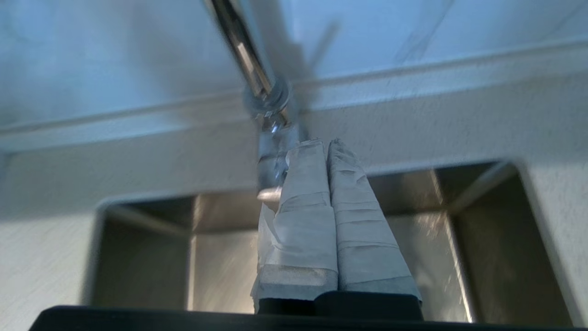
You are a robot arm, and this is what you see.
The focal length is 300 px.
Compute the depth of the spot at pixel (434,269) in camera coordinates.
A: 0.49 meters
B: 0.29 meters
C: 0.17 meters
A
The spot at pixel (156,295) — depth?
A: 0.47 meters
B: 0.96 meters
A
Estimate depth: the spot at pixel (190,290).
A: 0.20 meters
B: 0.88 meters
C: 0.54 meters
D: 0.33 meters
C
How far does the spot at pixel (431,284) lie from the point of view of this shot?
A: 3.24 meters
B: 0.91 meters
C: 0.49 meters
D: 1.72 meters
C
Which is further off, the spot at pixel (452,310) or the spot at pixel (241,297)?
A: the spot at pixel (452,310)
B: the spot at pixel (241,297)
B
Is the spot at pixel (189,261) less than 0.2 meters from the camera?
A: Yes
B: No
B
